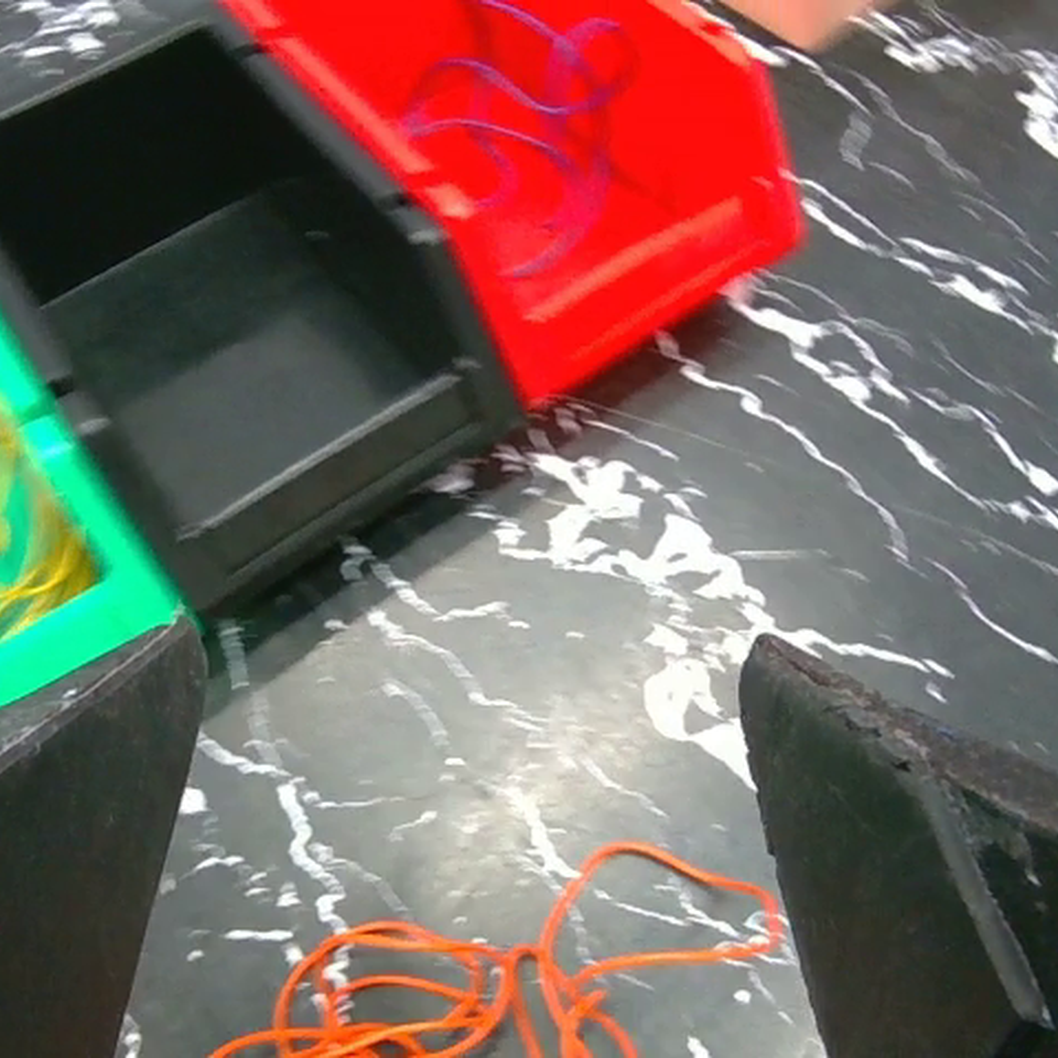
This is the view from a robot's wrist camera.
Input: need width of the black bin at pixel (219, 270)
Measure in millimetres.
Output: 115
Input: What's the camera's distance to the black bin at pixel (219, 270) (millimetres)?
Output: 374
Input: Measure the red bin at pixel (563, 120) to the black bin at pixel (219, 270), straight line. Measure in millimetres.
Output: 152
